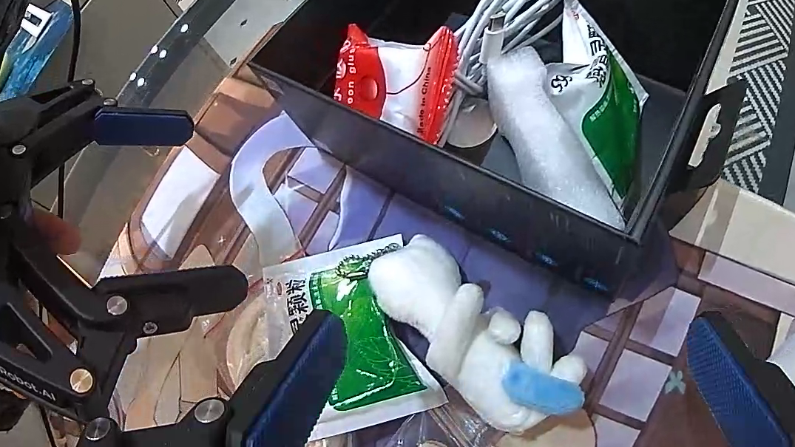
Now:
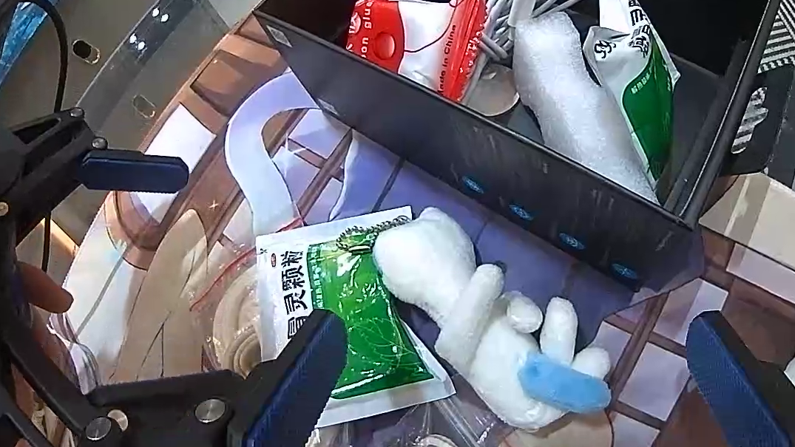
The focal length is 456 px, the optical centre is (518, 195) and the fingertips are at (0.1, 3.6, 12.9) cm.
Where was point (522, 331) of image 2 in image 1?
[503, 343]
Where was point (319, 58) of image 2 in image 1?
[308, 104]
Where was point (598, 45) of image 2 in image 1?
[555, 80]
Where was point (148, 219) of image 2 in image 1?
[160, 255]
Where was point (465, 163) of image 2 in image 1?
[445, 194]
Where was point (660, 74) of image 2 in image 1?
[624, 98]
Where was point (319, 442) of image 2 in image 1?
out of view
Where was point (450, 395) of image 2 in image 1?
[442, 404]
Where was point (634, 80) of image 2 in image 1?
[592, 109]
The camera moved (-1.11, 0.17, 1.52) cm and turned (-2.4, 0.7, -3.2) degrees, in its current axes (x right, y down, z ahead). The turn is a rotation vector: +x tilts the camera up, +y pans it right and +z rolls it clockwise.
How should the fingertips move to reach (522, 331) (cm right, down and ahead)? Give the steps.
Match in image 1: (503, 343)
Lens distortion: small
With the camera's turn undone = (503, 343) rotated by (2.4, -0.7, 3.2) degrees = (490, 321)
Disparity in x = 490 - 522 = -32 px
Pixels from centre = 490 - 518 = -28 px
Depth = (focal length * move right - pixels from centre * move ahead) / disparity = (456 * (-1.11) - (-28) * 1.52) / (-32) = (-506.16 - (-42.56)) / (-32) = -463.6 / (-32) = 14.5 cm
Right of the camera: about 0.1 cm
Down from the camera: about 4.5 cm
Offset = (right, down, depth) - fingertips = (0.1, 4.5, 14.5) - (0.1, 3.6, 12.9) = (0.0, 0.9, 1.6) cm
Would the fingertips close on that exact spot? maybe
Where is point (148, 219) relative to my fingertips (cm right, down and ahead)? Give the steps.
Match in image 1: (160, 255)
Lens distortion: too large to triangulate
Depth: about 19.3 cm
Right of the camera: about -20.9 cm
Down from the camera: about 1.4 cm
Offset = (right, down, depth) - fingertips = (-20.9, 1.4, 19.3) - (0.1, 3.6, 12.9) = (-21.0, -2.2, 6.4) cm
Would the fingertips close on that exact spot? no
